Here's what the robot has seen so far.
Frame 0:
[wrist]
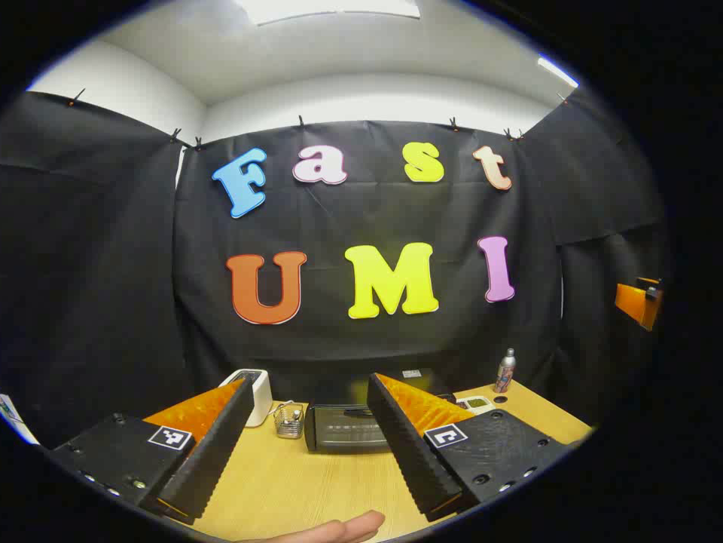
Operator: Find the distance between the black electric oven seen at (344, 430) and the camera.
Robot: 43.1 cm
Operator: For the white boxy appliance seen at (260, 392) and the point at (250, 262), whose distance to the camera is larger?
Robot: The point at (250, 262)
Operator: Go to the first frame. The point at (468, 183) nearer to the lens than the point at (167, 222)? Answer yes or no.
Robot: No
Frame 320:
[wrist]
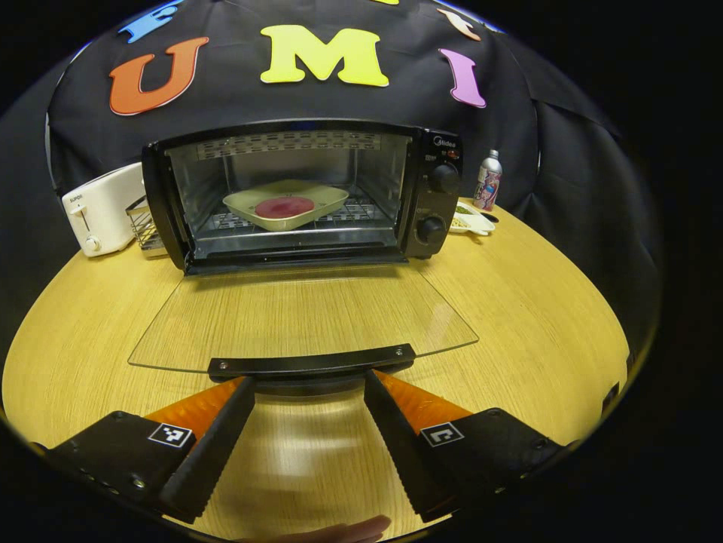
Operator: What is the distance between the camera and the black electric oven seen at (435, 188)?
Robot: 23.5 cm
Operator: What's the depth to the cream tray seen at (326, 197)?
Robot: 31.0 cm
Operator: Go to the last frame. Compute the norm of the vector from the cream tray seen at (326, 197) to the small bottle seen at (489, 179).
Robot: 42.9 cm
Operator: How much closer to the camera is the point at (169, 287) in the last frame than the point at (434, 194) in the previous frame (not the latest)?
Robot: 67.1 cm
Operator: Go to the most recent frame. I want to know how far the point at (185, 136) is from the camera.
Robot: 14.3 cm
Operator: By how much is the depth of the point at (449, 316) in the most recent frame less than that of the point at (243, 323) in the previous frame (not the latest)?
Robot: 54.0 cm
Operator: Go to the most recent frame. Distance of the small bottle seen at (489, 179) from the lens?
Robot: 48.8 cm
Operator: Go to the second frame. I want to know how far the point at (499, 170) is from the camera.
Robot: 47.0 cm
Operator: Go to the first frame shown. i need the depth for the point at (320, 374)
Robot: 78.0 cm
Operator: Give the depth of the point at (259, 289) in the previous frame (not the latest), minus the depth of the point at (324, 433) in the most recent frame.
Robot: 68.2 cm
